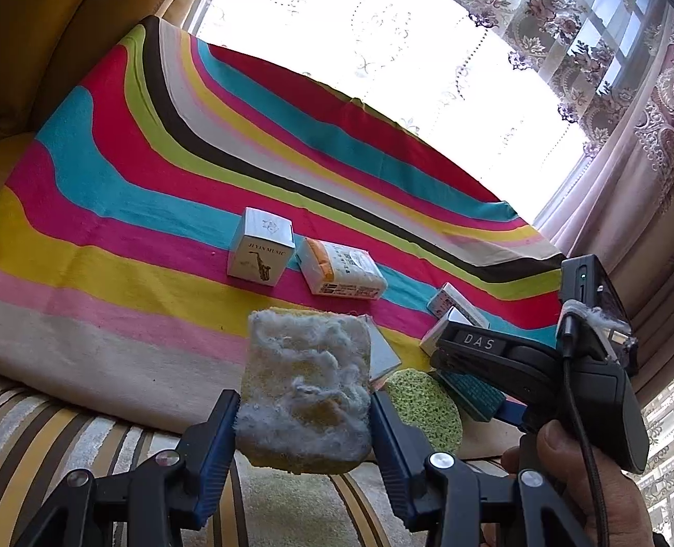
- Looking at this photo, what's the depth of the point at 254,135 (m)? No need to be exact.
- About 0.48 metres from the camera.
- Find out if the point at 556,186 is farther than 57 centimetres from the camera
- Yes.
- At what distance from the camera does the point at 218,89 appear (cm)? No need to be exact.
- Depth: 46 centimetres.
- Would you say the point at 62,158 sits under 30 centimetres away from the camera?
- Yes.
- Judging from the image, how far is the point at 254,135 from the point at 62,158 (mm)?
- About 349 millimetres.
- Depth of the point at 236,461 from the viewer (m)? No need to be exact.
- Roughly 0.13 metres from the viewpoint.
